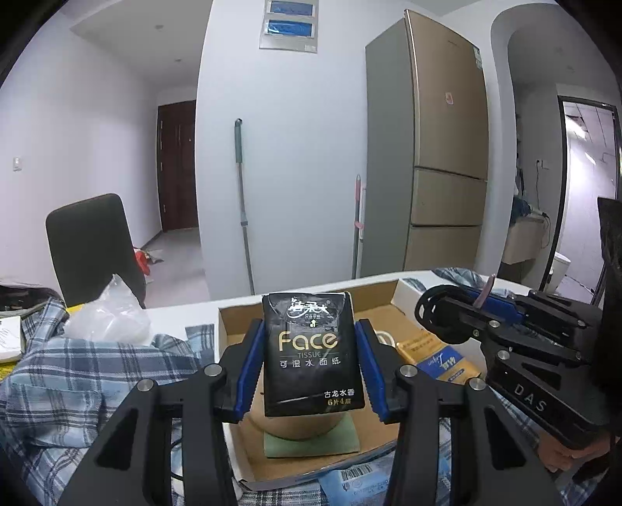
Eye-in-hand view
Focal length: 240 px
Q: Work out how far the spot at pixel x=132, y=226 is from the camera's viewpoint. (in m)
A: Depth: 2.363 m.
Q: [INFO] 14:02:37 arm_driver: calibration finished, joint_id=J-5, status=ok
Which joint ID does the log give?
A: The log gives the joint ID as J-5.
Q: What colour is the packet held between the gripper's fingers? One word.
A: Black
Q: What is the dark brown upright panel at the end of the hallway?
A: It is a closed door.
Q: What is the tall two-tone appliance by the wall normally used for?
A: It is normally used for keeping food and drinks cold.
